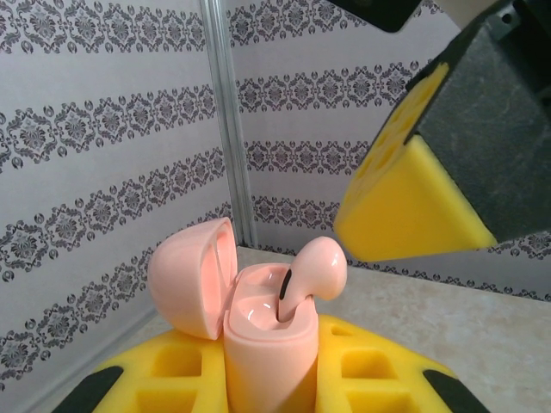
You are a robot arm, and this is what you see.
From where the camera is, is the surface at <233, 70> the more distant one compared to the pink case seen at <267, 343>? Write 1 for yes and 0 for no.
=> 1
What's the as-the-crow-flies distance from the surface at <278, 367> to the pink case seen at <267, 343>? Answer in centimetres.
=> 0.5 centimetres
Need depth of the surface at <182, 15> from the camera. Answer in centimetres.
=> 63.8 centimetres
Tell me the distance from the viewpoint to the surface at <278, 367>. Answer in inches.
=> 2.5 inches
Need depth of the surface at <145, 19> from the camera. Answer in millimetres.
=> 570 millimetres
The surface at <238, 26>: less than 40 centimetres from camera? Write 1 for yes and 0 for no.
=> 0
